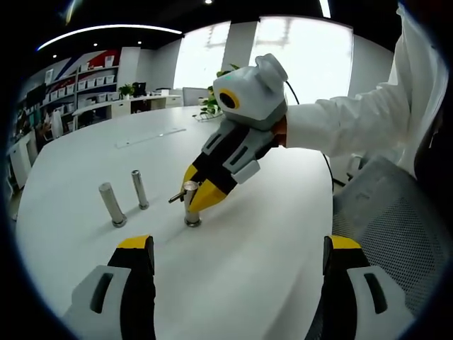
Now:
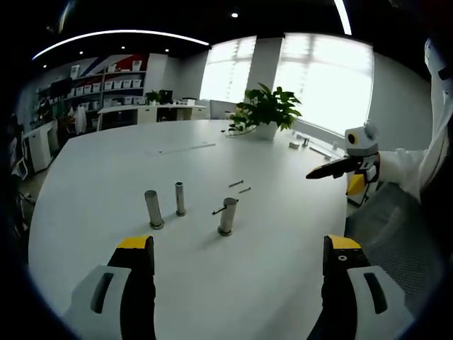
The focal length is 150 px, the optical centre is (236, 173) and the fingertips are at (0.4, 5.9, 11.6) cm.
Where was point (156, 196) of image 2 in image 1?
[111, 189]
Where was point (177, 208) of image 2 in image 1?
[139, 201]
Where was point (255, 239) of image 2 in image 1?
[228, 228]
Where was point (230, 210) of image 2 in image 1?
[192, 197]
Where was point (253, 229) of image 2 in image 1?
[225, 217]
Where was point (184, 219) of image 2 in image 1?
[147, 212]
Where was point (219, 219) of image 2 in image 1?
[184, 209]
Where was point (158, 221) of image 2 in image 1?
[119, 217]
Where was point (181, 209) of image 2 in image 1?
[143, 201]
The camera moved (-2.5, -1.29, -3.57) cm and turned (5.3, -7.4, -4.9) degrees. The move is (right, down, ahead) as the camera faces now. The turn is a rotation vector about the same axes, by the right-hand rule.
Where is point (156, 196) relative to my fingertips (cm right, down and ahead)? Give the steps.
Same point in image 1: (111, 189)
Lens distortion: too large to triangulate
Depth ≈ 19.6 cm
Right of the camera ≈ -11.7 cm
Down from the camera ≈ 3.4 cm
From the fingertips = (right, down, depth) - fingertips = (-11.7, 3.4, 19.6) - (0.4, 5.9, 11.6) = (-12.1, -2.5, 8.0) cm
Is that point where the fingertips would close? no
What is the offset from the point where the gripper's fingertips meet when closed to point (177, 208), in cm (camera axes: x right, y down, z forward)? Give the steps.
Same point in image 1: (139, 201)
Lens distortion: too large to triangulate
Depth ≈ 24.6 cm
Right of the camera ≈ -10.5 cm
Down from the camera ≈ 6.3 cm
From the fingertips = (right, down, depth) - fingertips = (-10.5, 6.3, 24.6) - (0.4, 5.9, 11.6) = (-10.9, 0.4, 13.0) cm
Is that point where the fingertips would close? no
